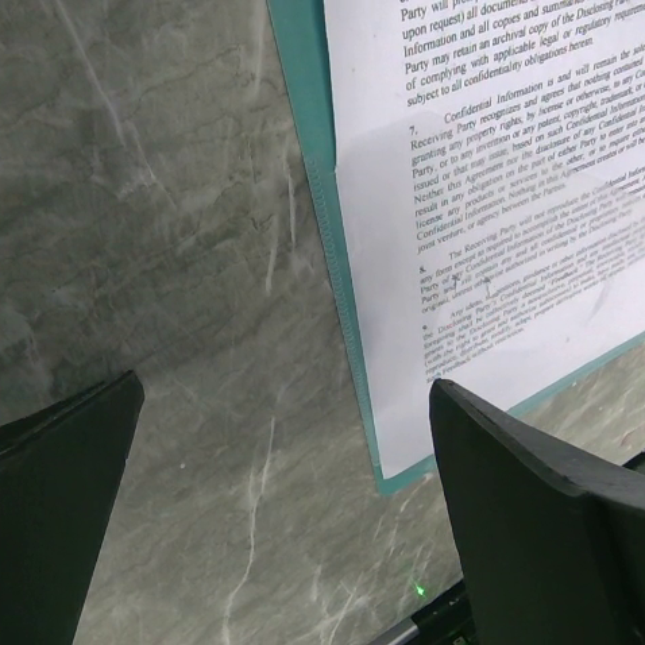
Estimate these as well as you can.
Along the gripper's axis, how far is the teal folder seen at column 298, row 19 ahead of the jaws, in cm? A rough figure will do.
Roughly 6 centimetres.
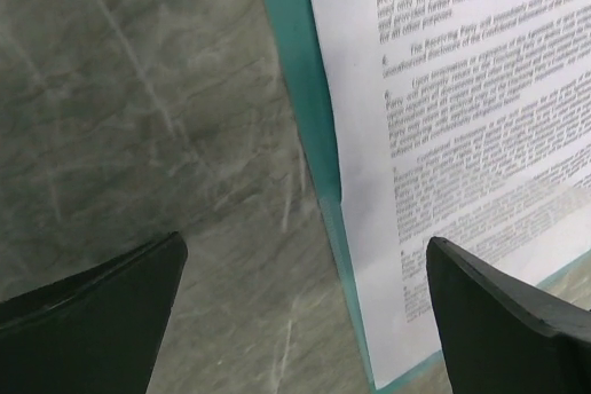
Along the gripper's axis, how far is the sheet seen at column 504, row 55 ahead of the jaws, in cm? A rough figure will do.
Roughly 8 centimetres.
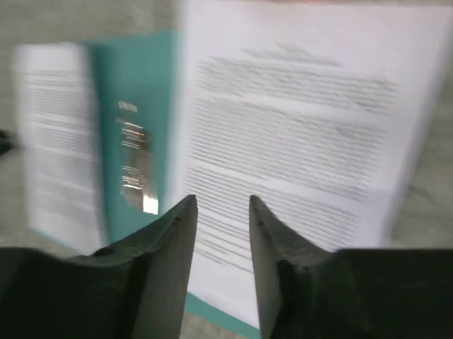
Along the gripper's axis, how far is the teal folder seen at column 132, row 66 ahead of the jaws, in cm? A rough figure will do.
Roughly 21 centimetres.
